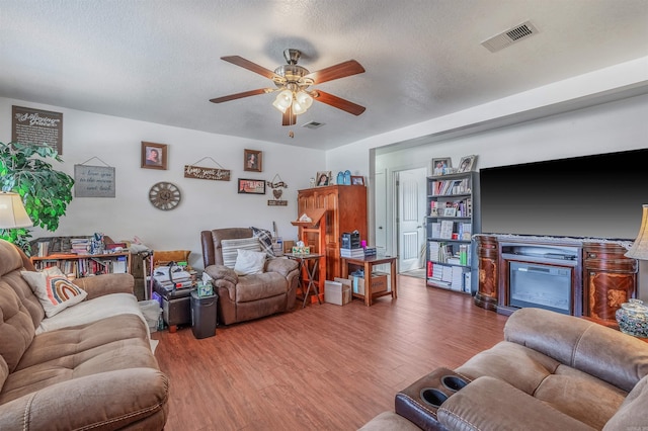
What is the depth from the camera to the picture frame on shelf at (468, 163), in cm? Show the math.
Edge pixels: (458, 163), (477, 163)
True size across the line of sight ≈ 27.9 cm
Apparent size = 477 − 458 = 19 px
Focal length ≈ 290 px
Distance from the camera = focal length × true size ÷ apparent size = 290 × 27.9 ÷ 19 = 425.8 cm
